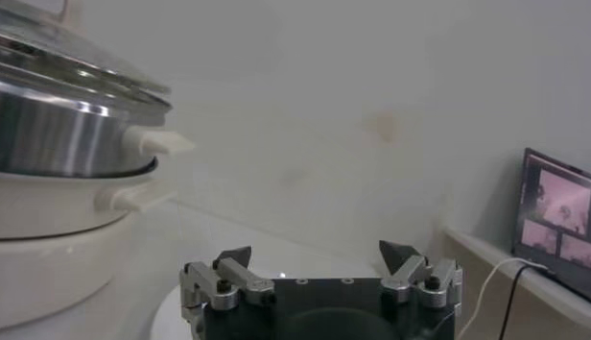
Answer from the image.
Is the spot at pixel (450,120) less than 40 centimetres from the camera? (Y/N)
N.
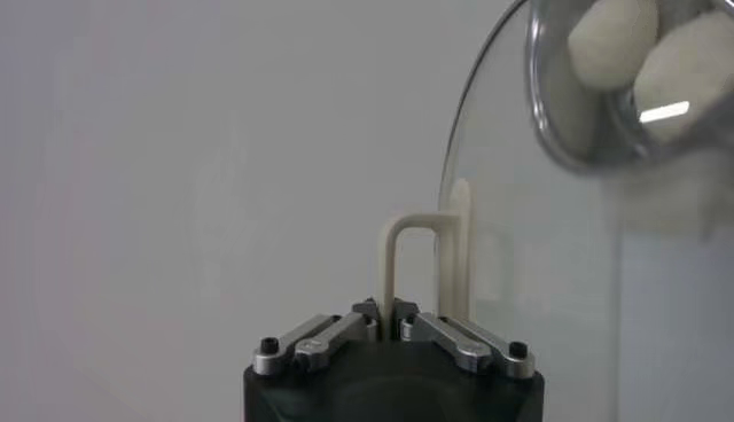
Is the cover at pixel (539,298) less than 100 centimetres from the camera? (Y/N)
Y.
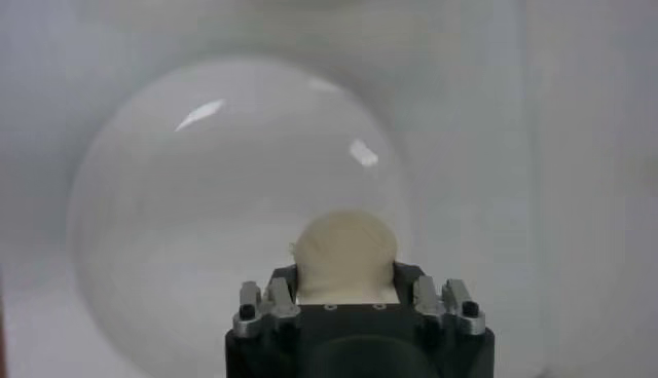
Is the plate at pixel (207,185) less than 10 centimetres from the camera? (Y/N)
N.
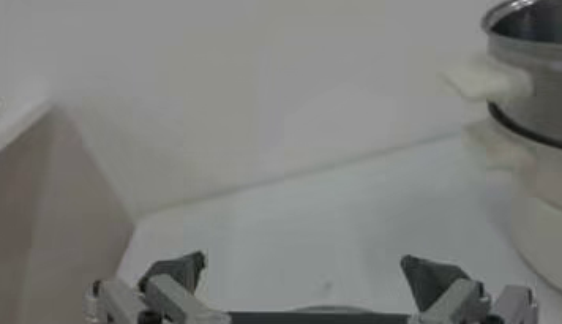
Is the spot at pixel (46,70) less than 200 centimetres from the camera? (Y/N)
Y.
